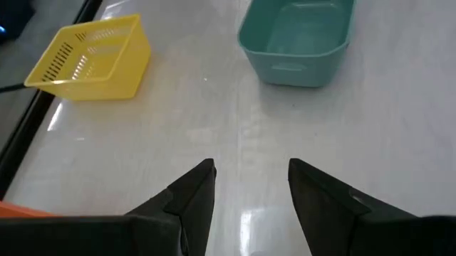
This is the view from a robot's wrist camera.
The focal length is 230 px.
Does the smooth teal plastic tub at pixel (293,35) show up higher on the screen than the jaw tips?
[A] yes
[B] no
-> A
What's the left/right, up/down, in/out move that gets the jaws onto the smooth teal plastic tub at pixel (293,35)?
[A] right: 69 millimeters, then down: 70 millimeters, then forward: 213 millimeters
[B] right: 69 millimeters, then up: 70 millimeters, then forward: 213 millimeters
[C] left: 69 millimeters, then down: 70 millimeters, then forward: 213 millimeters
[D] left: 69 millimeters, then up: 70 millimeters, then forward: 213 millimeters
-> B
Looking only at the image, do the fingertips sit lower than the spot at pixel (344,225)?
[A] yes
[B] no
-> B
